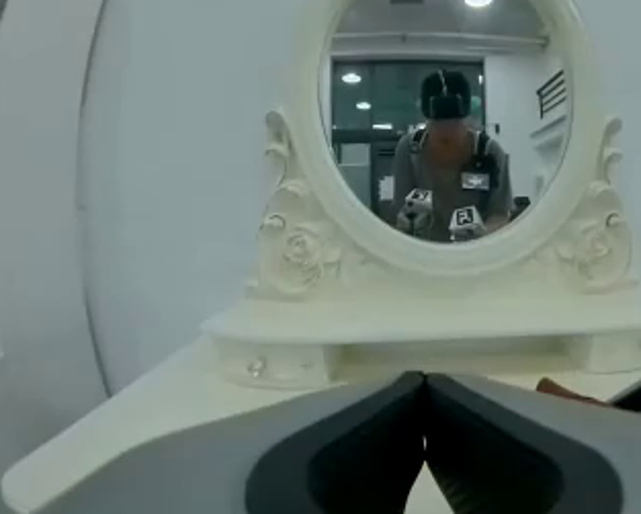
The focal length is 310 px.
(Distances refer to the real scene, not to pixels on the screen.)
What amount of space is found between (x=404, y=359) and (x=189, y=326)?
44.5 centimetres

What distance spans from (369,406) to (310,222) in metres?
0.435

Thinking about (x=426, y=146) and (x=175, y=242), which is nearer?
(x=426, y=146)

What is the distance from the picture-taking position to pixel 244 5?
512mm

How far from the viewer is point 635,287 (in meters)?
0.368

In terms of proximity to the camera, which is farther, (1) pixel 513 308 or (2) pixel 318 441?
(1) pixel 513 308

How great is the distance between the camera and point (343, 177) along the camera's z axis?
52.7 centimetres

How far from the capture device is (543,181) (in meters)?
0.423

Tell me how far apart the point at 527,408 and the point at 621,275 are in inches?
21.44

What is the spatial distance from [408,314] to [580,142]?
40.7 centimetres

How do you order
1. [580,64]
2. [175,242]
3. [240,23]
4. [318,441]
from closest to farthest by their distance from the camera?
[318,441] → [580,64] → [240,23] → [175,242]

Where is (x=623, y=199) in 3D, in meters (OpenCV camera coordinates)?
(0.527, -0.093, 0.370)

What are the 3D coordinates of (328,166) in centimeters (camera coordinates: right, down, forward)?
(0.9, -14.2, 48.6)

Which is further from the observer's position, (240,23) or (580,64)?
(240,23)

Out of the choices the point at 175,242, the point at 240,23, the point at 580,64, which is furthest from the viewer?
the point at 175,242

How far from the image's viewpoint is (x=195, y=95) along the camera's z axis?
0.575 meters

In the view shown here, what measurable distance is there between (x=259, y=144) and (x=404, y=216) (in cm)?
28.5

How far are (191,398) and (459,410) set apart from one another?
44.7 cm

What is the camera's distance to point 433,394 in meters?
0.093

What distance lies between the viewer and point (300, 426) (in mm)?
78

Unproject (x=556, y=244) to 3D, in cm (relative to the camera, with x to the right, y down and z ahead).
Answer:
(37.5, -1.3, 40.5)

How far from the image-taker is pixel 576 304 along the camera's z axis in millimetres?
374

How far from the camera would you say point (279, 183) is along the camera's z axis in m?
0.516
